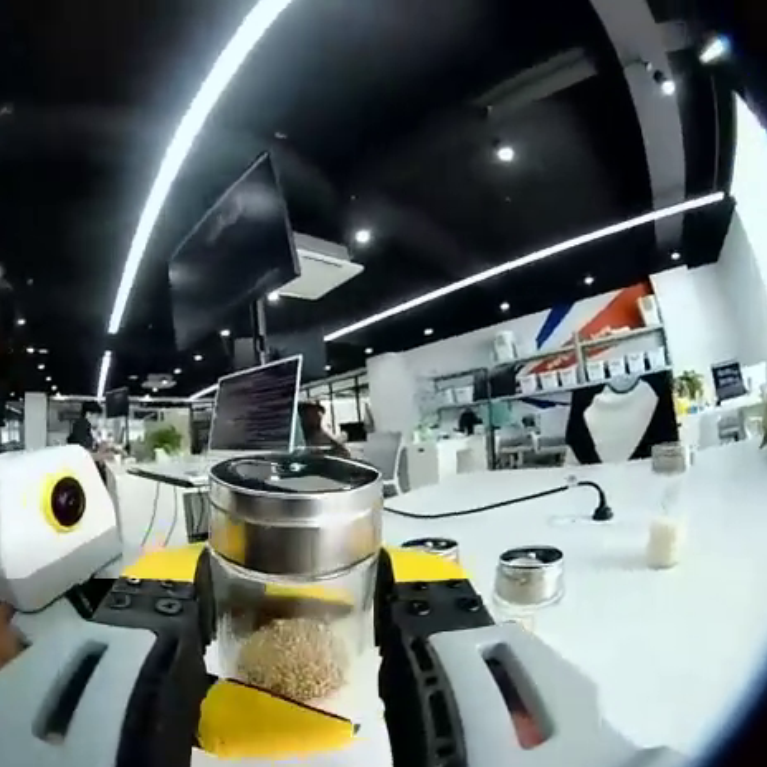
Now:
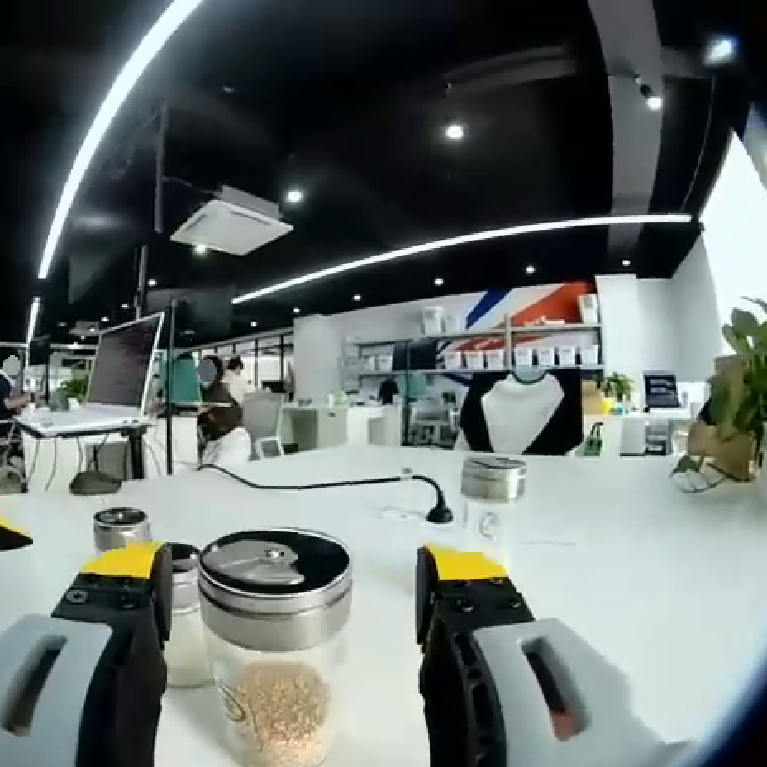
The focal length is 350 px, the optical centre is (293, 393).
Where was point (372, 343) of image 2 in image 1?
[447, 375]
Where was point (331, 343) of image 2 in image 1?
[407, 379]
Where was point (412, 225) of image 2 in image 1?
[474, 252]
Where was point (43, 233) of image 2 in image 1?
[112, 288]
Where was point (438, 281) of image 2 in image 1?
[504, 306]
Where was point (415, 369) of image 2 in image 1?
[495, 397]
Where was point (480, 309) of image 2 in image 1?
[547, 329]
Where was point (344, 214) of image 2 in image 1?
[409, 249]
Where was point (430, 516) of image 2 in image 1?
[595, 516]
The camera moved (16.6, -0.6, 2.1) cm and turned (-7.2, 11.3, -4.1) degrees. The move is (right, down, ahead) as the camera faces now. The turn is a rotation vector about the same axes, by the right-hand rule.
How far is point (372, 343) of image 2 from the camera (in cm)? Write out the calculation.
In image 1: (447, 375)
Lens distortion: too large to triangulate
Depth: about 551.8 cm
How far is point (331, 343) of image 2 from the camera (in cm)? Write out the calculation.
In image 1: (407, 379)
Lens distortion: small
With the camera's turn undone = (407, 379) rotated by (7.2, -11.3, 4.1) degrees = (337, 342)
Shift in x = 337 - 331 = 6 px, too small to triangulate
Depth: about 572.5 cm
